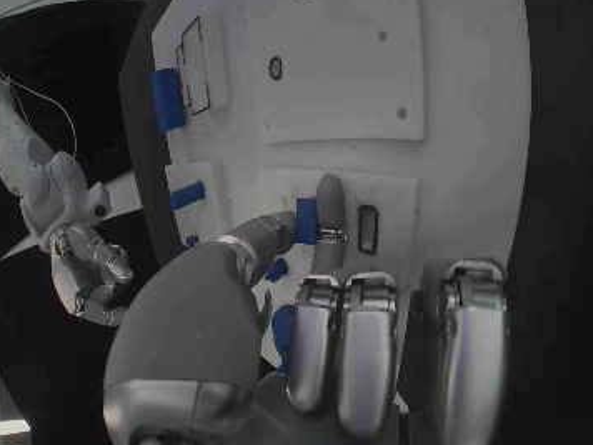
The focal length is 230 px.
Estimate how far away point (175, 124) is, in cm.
24.3
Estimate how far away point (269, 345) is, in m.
0.280
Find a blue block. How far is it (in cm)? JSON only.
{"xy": [167, 94], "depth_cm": 22.3}
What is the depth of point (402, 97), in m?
0.087
